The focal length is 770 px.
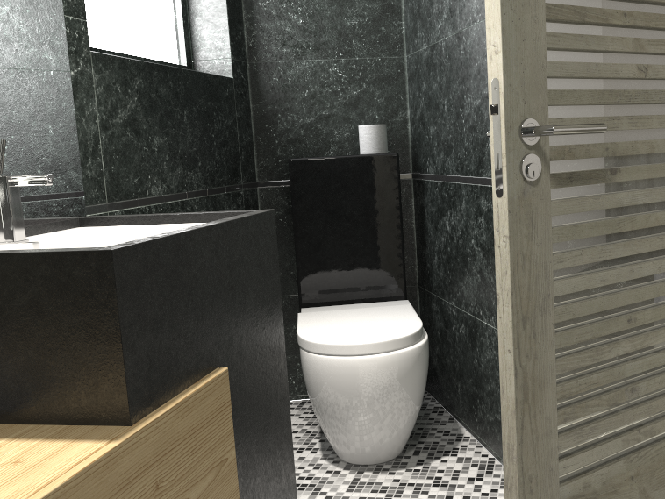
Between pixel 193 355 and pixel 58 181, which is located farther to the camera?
pixel 58 181

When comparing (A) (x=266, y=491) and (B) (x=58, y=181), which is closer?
(A) (x=266, y=491)

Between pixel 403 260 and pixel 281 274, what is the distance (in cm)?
62

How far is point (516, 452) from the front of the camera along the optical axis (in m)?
1.79

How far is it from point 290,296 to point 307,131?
0.79m

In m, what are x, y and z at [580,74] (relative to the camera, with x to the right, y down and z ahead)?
(0.60, -0.42, 1.80)

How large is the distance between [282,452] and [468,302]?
1173 mm

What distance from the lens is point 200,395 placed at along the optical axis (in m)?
1.64

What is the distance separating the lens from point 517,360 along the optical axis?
1.77m

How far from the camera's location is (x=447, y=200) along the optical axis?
318cm

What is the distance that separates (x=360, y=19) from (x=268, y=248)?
1.86m

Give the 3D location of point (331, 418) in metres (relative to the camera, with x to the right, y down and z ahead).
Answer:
(0.00, 0.62, 2.81)

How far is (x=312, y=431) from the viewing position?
3356mm

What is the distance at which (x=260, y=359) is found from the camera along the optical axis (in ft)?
6.62

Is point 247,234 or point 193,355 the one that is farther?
point 247,234

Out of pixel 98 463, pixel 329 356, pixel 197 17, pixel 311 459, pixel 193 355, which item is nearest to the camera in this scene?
pixel 98 463

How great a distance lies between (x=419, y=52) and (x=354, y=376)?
153cm

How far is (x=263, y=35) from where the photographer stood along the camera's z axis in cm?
358

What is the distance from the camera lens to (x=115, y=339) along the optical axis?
142cm

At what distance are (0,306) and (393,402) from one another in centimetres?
157

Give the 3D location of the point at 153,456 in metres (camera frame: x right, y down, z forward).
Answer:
(-0.33, 0.38, 1.46)

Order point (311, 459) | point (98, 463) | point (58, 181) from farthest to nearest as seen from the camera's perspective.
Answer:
1. point (311, 459)
2. point (58, 181)
3. point (98, 463)

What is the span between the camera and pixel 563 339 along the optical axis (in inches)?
72.5
